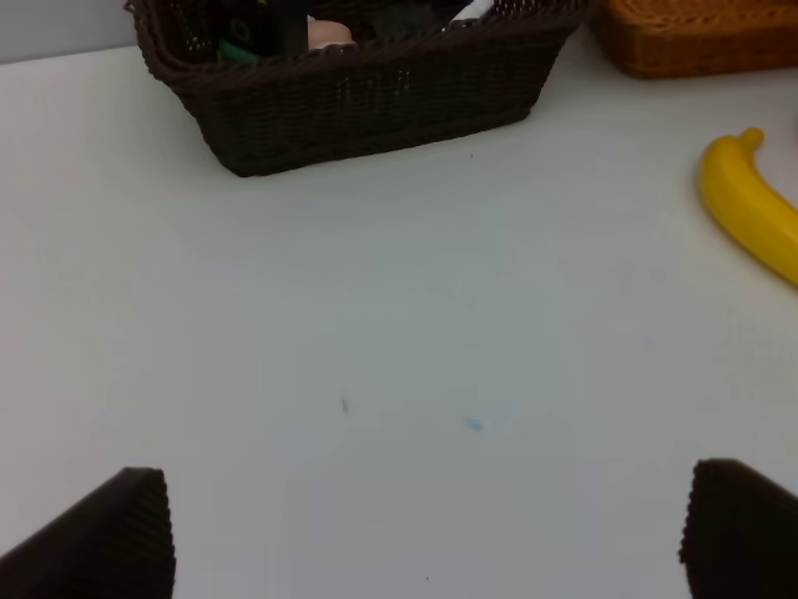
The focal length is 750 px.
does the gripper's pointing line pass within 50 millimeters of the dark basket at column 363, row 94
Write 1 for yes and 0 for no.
1

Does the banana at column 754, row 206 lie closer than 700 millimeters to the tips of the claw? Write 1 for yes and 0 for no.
1

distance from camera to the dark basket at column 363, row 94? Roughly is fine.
Roughly 458 millimeters from the viewpoint.

